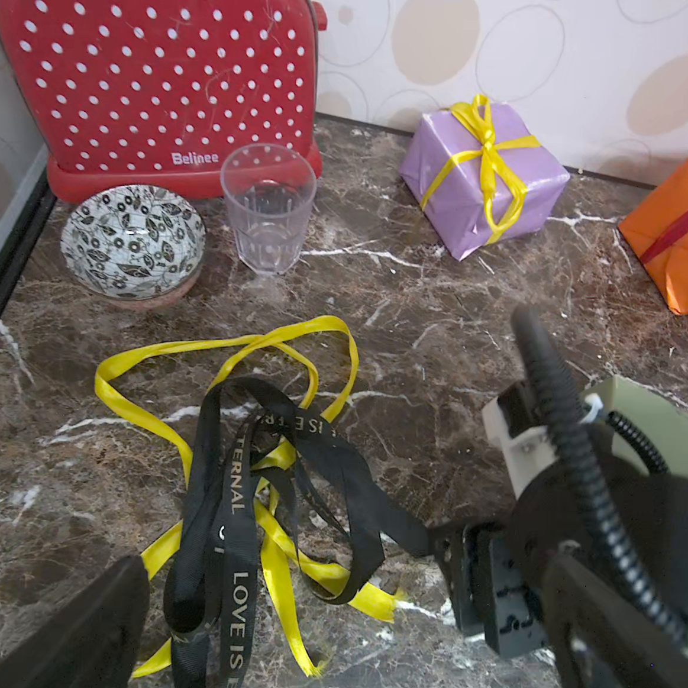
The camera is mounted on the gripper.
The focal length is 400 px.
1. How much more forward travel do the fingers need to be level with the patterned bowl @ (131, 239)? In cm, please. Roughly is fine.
around 33 centimeters
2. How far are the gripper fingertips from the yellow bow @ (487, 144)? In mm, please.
around 447 millimeters
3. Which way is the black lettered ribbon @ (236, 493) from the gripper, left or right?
left
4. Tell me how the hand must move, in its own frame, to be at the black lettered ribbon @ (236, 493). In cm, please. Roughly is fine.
left by 8 centimeters, down by 14 centimeters, forward by 16 centimeters
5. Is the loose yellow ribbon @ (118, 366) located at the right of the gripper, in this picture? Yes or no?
no
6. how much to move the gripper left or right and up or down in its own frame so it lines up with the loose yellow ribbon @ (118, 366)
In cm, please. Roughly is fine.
left by 19 centimeters, down by 7 centimeters
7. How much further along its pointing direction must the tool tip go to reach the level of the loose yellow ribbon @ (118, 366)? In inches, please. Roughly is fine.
around 9 inches
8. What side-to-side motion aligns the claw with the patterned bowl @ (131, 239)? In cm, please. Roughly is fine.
left by 20 centimeters
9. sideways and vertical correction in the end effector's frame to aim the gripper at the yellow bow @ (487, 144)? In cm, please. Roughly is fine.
right by 15 centimeters, up by 8 centimeters
